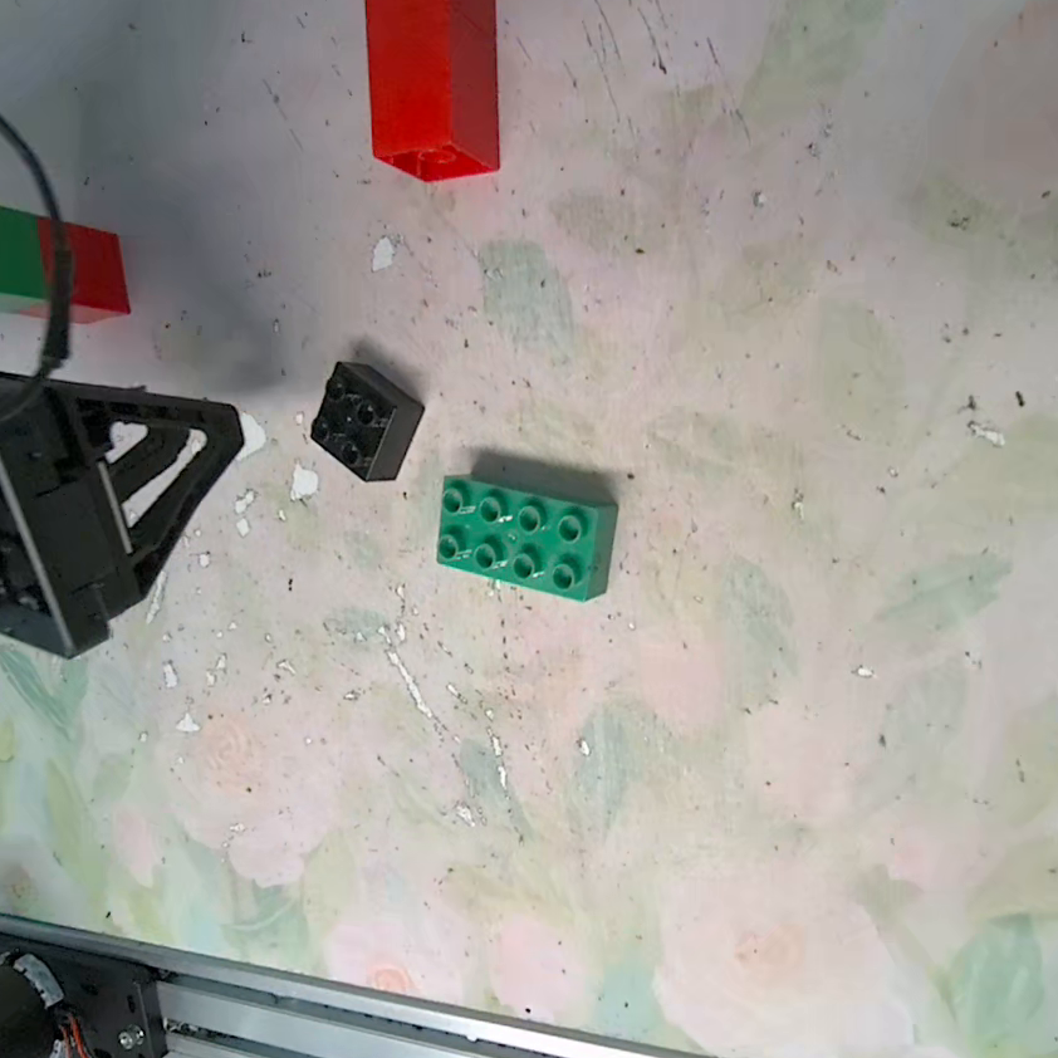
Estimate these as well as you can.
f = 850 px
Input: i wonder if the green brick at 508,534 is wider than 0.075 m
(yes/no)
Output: no
